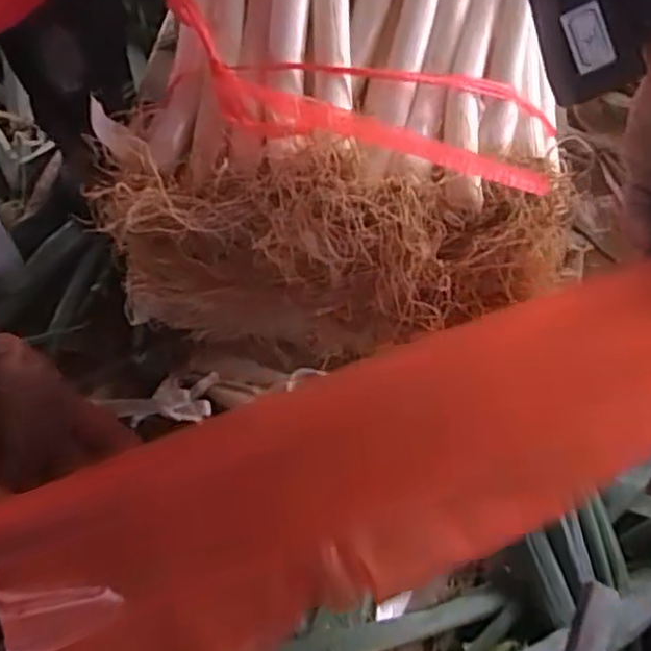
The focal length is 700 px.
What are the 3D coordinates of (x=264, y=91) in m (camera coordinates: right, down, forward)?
(-0.034, -0.128, 0.373)

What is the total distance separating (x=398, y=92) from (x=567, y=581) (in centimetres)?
37.6

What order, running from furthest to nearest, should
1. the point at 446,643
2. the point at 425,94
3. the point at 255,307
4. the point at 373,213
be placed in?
the point at 446,643 → the point at 255,307 → the point at 425,94 → the point at 373,213

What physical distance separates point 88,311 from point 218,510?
0.371 m

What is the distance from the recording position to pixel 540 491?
379 millimetres

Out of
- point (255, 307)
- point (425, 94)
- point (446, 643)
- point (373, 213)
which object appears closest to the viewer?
point (373, 213)

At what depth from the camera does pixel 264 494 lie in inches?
14.31

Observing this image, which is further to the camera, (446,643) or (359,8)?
(446,643)

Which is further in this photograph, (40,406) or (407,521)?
(407,521)

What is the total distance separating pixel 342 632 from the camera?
506mm

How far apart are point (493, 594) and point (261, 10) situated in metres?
0.439

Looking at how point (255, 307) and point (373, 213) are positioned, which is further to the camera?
point (255, 307)

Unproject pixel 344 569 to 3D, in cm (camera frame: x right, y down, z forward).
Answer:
(1.0, 12.7, 38.1)

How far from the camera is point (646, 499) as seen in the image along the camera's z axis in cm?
61.2

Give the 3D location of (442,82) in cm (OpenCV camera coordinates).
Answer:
(6.4, -13.4, 37.7)

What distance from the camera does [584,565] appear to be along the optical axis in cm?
53.7

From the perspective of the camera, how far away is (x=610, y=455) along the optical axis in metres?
0.363

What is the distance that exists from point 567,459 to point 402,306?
12.4 cm

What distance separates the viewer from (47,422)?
13.81 inches

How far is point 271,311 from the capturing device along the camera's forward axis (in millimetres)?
453

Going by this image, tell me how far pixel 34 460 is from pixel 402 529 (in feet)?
0.631

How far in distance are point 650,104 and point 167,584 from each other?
0.313 meters

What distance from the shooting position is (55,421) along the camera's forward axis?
1.162 ft
